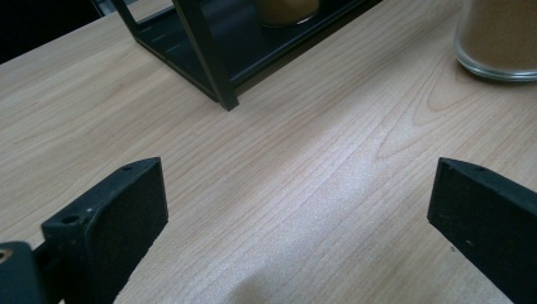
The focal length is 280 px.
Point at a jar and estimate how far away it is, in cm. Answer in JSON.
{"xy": [283, 13], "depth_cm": 21.4}
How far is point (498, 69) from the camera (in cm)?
13.8
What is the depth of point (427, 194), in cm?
11.5
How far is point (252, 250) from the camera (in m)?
0.116
